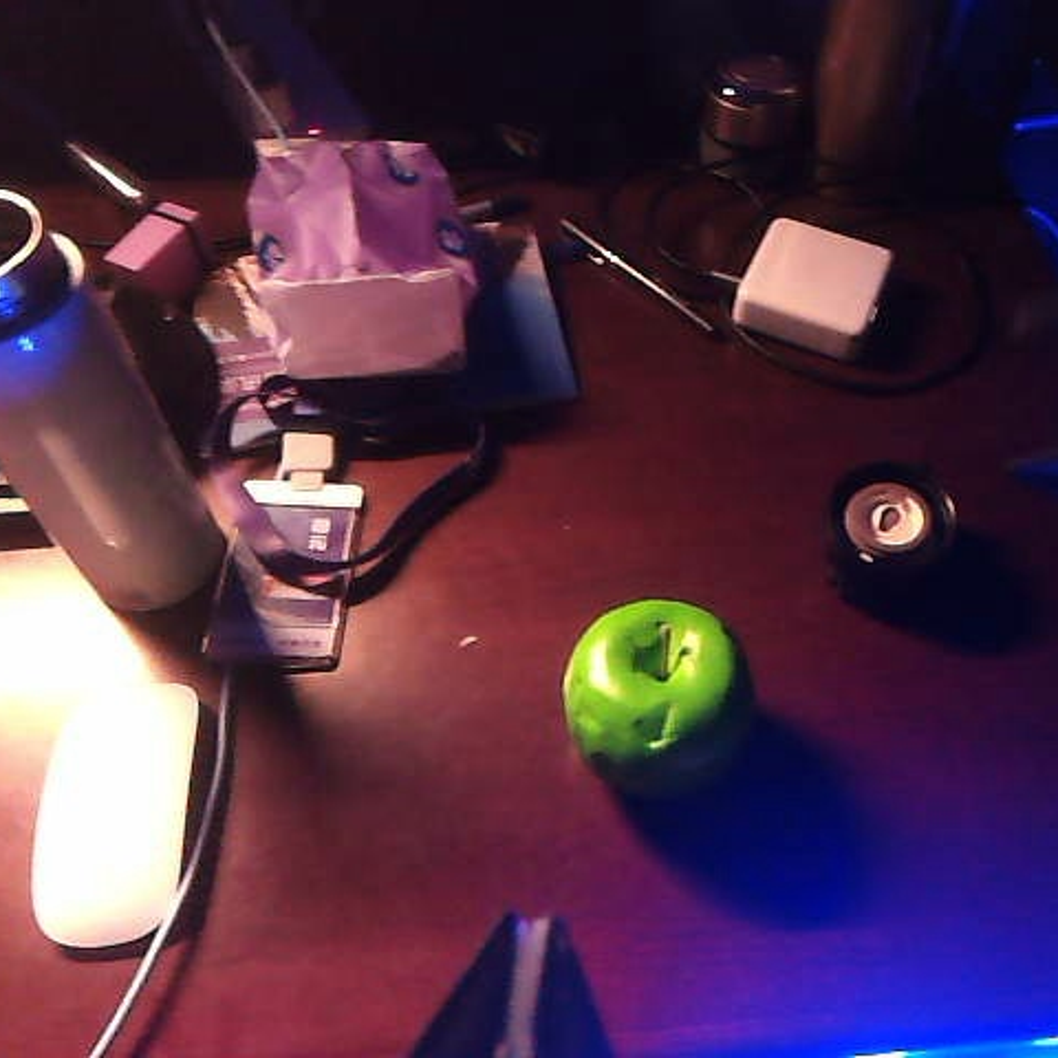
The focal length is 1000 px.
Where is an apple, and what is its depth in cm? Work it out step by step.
Pixel: (657, 697)
Endpoints: (626, 603), (687, 784)
Size in the image = sqrt((687 - 626)^2 + (784 - 603)^2) = 191 px
Real size: about 7.8 cm
Distance = focal length * real size / size in the image = 1000 * 7.8 / 191 = 40.8 cm
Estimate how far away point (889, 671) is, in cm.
48.2
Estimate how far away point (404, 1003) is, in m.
0.393
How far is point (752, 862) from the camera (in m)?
0.428
